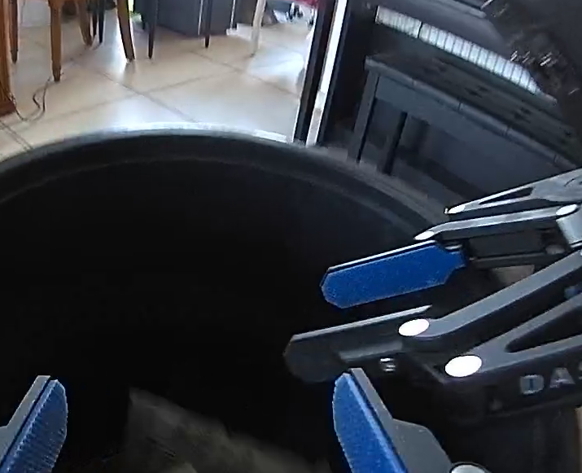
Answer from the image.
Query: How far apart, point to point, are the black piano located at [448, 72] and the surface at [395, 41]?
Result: 0.22m
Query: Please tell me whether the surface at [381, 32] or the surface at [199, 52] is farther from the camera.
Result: the surface at [199, 52]
